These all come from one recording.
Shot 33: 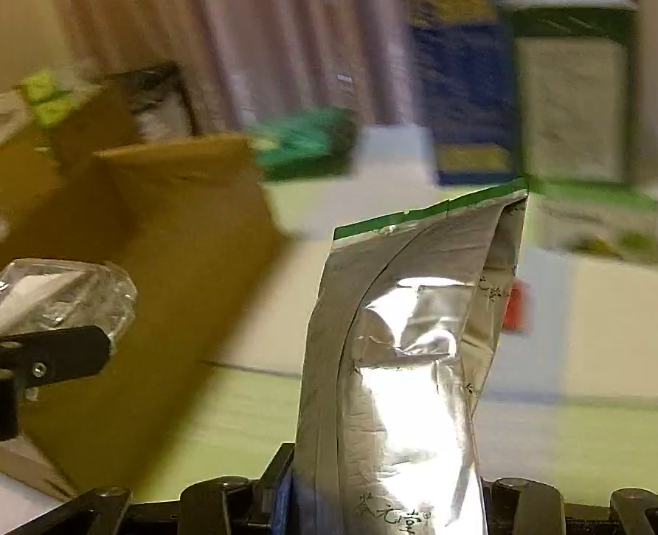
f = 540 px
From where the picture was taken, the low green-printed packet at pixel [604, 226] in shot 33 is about 40 cm away.
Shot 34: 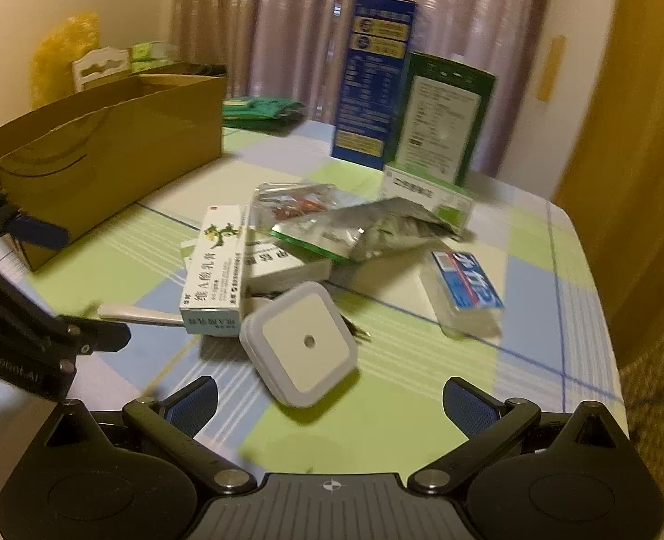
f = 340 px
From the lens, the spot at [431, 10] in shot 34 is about 100 cm away.
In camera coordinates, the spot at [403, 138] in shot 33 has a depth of 69 cm.
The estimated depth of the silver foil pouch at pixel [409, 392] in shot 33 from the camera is 10 cm.
